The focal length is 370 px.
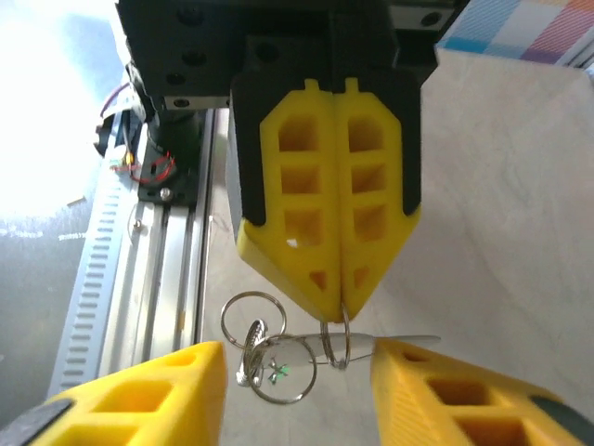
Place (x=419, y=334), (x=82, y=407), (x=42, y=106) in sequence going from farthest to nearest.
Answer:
1. (x=42, y=106)
2. (x=419, y=334)
3. (x=82, y=407)

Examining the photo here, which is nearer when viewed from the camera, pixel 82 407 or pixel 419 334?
pixel 82 407

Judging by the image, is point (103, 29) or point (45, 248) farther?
point (103, 29)

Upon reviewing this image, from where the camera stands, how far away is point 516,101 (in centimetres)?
64.6

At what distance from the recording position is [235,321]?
402mm

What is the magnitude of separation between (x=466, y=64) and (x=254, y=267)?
72.2 centimetres

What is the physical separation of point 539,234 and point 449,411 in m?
0.576

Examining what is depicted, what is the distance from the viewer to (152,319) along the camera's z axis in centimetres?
39.2

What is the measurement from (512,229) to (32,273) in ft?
2.012

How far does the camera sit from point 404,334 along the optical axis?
430 mm

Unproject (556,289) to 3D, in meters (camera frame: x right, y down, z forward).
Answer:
(0.361, 0.089, 0.494)

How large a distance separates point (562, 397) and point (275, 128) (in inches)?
20.72

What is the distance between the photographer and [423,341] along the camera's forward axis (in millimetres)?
430

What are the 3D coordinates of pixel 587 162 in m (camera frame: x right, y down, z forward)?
(0.501, -0.105, 0.613)

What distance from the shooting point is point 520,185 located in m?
0.563

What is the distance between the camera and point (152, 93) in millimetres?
113

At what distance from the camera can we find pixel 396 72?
95 millimetres
